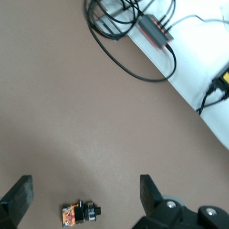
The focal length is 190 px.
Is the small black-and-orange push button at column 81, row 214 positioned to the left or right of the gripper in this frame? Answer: Left
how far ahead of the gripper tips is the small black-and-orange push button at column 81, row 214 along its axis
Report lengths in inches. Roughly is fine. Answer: Roughly 7 in
